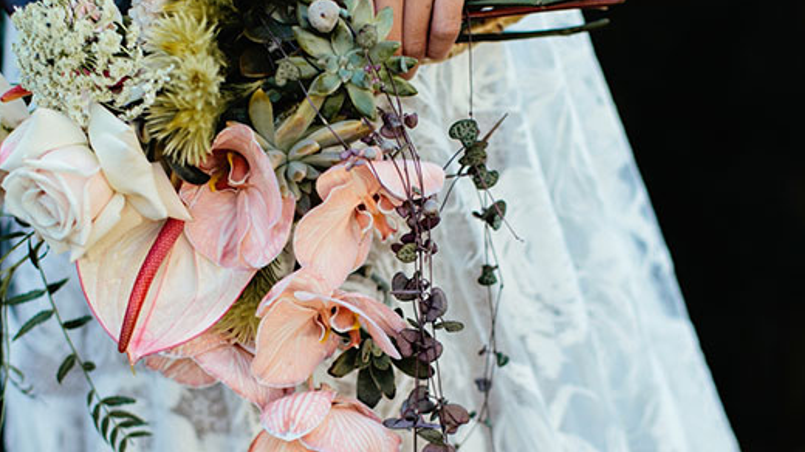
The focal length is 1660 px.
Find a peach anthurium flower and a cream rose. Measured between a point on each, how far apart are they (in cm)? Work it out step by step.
Peach anthurium flower: pixel (155, 285), depth: about 90.0 cm
Cream rose: pixel (81, 178), depth: about 85.3 cm
Difference in the image plane: about 6.3 cm
Depth difference = 90.0 - 85.3 = 4.7 cm
Total distance = sqrt(difference in the image plane^2 + depth difference^2) = sqrt(6.3^2 + 4.7^2) = 7.9 cm
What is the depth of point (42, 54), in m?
0.884
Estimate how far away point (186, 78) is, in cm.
87.5
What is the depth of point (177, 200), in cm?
89.6
